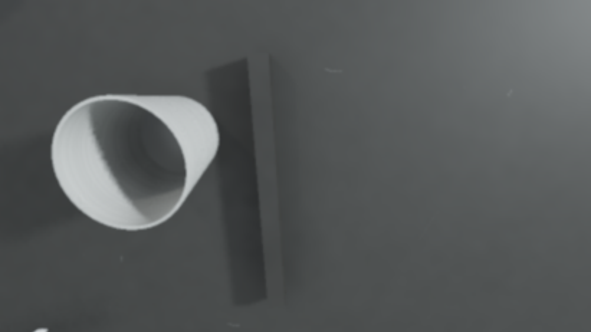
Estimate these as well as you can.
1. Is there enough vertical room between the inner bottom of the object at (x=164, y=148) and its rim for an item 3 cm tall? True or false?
True
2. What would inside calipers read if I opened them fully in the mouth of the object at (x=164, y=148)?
5 cm
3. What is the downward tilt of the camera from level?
76 degrees
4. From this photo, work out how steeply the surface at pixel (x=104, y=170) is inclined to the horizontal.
86 degrees
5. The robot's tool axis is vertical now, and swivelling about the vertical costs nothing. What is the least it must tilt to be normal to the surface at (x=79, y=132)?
87 degrees
